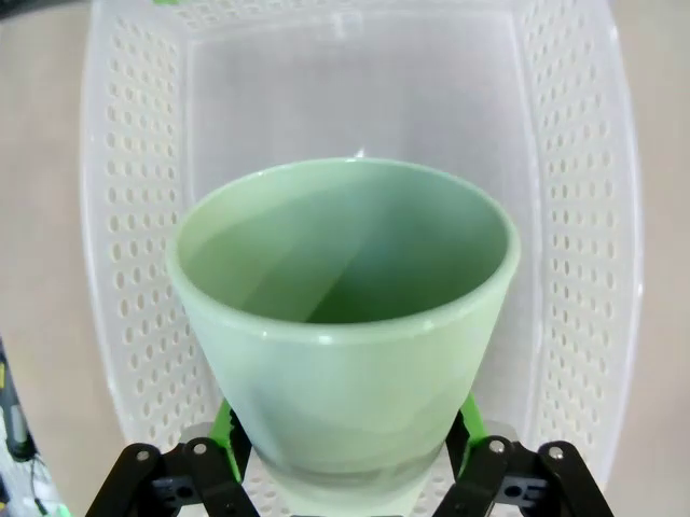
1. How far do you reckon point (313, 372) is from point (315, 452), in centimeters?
3.1 centimeters
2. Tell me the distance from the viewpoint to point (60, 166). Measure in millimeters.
202 millimeters
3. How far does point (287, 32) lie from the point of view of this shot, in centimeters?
18.1 centimeters
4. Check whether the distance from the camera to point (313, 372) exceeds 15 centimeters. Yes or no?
no
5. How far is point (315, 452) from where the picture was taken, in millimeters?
85 millimeters
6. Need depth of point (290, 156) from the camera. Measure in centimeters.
19.0 centimeters
